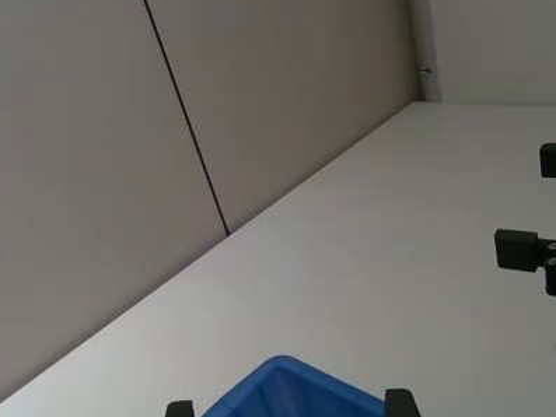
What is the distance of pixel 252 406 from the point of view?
34.1cm

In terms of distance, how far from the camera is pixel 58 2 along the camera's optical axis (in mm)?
491

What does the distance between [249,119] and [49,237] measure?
10.86 inches

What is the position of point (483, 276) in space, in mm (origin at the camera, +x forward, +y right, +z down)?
(492, 182, 61)

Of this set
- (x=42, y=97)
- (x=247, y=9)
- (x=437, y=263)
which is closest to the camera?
(x=42, y=97)

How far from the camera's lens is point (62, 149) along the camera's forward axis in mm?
513

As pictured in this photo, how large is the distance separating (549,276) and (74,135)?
0.429 meters

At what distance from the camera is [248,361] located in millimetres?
471

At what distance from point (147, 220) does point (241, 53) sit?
0.223m

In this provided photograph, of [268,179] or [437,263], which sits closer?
[437,263]

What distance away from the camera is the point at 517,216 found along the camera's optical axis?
56.2 centimetres

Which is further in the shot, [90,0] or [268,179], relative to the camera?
[268,179]

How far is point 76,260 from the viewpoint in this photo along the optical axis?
540mm

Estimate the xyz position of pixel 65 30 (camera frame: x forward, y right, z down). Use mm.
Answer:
(499, -193, -162)

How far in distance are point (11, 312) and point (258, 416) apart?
0.284 m

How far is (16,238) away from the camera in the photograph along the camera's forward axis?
0.494 meters

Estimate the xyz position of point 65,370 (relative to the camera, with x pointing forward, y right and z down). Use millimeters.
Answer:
(517, -205, 156)

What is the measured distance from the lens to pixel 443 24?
0.803m

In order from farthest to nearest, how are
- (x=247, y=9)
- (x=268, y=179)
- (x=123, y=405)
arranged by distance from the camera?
1. (x=268, y=179)
2. (x=247, y=9)
3. (x=123, y=405)

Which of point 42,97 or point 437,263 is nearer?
point 42,97

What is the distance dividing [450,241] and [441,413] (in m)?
0.214

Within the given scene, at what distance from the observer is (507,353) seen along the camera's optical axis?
0.409 metres

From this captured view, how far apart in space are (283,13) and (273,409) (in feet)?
1.614
